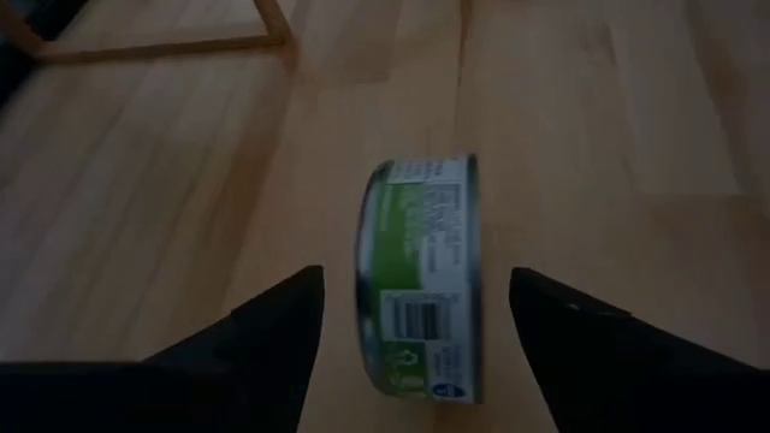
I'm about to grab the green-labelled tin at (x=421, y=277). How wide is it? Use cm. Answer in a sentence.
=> A grasp on the green-labelled tin at (x=421, y=277) requires a jaw opening of about 3.2 centimetres.
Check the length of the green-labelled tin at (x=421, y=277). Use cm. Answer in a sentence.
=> Measured end to end, the green-labelled tin at (x=421, y=277) is approximately 6.9 centimetres.
